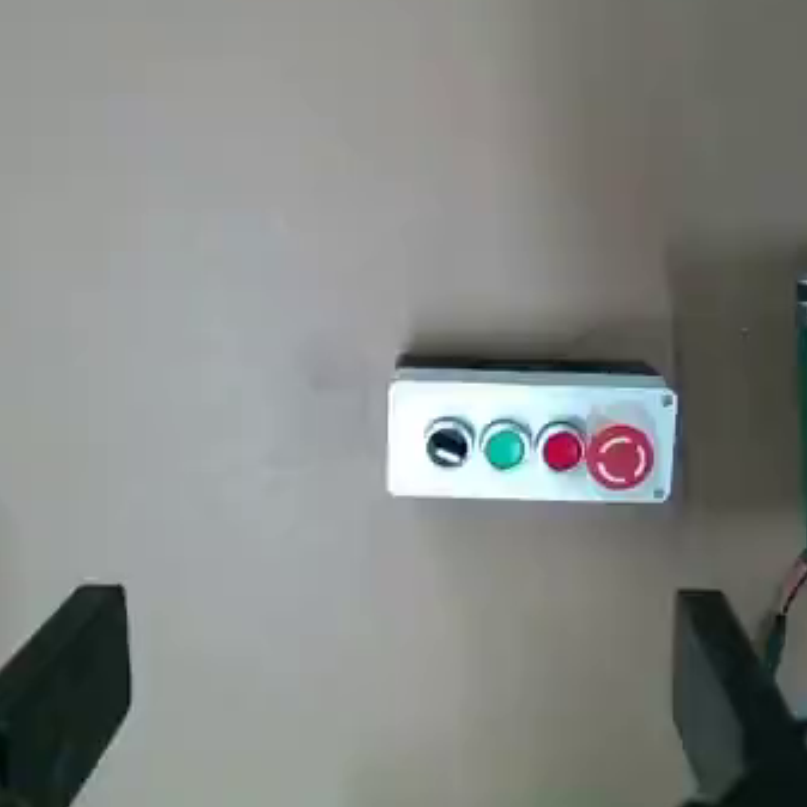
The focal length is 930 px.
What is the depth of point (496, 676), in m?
0.650
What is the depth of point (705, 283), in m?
0.605
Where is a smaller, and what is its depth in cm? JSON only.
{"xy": [561, 446], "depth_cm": 54.0}
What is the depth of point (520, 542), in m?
0.633
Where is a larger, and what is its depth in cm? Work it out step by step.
Pixel: (621, 456)
Endpoints: (587, 457), (652, 457)
Size in the image = 652 - 587 = 65 px
Physical size: about 3.7 cm
Depth = focal length * physical size / size in the image = 930 * 3.7 / 65 = 52.9 cm
